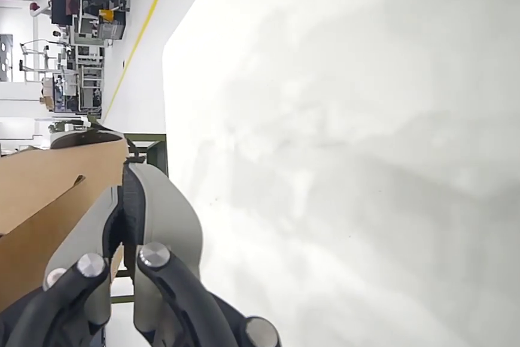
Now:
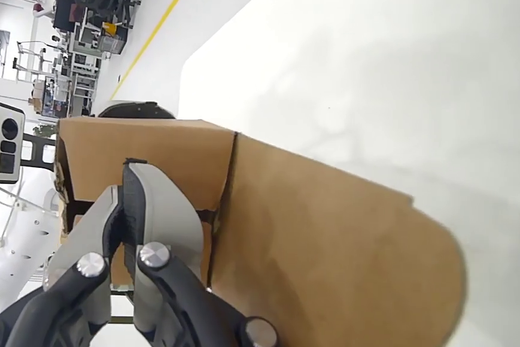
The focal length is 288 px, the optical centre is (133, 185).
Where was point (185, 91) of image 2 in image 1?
[169, 76]
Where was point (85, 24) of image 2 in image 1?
[83, 15]
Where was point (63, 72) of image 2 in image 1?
[69, 66]
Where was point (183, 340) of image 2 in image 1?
on the gripper
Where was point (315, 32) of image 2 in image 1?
[257, 9]
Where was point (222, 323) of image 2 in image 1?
on the gripper
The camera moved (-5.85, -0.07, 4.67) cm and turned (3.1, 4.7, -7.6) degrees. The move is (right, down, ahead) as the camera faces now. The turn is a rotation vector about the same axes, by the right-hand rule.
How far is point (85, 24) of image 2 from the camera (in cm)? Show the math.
Match in image 1: (83, 15)
Lens distortion: small
Corrected for the turn = (83, 15) rotated by (-3.1, -4.7, 7.6) degrees = (82, 27)
Disparity in x = 82 - 85 = -3 px, too small to triangulate
Depth ≈ 388.3 cm
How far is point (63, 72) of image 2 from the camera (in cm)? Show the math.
Match in image 1: (69, 66)
Lens distortion: small
Corrected for the turn = (69, 66) rotated by (-3.1, -4.7, 7.6) degrees = (61, 73)
Disparity in x = 61 - 63 = -2 px, too small to triangulate
Depth ≈ 507.9 cm
